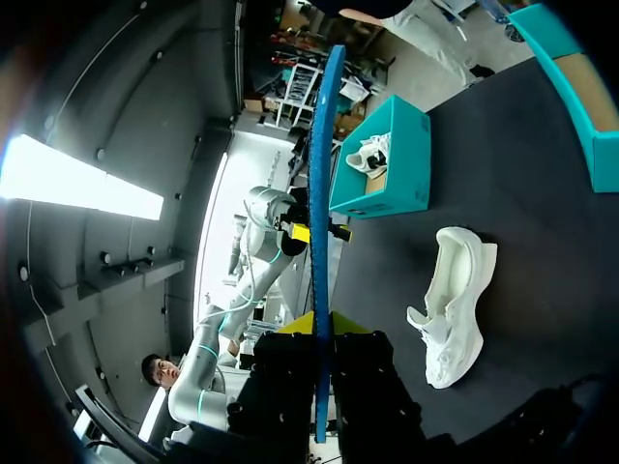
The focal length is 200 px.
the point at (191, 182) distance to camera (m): 4.00
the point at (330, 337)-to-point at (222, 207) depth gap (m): 4.24
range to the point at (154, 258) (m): 3.14
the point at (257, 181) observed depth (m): 4.49
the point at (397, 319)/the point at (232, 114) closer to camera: point at (397, 319)
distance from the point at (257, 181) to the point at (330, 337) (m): 4.88
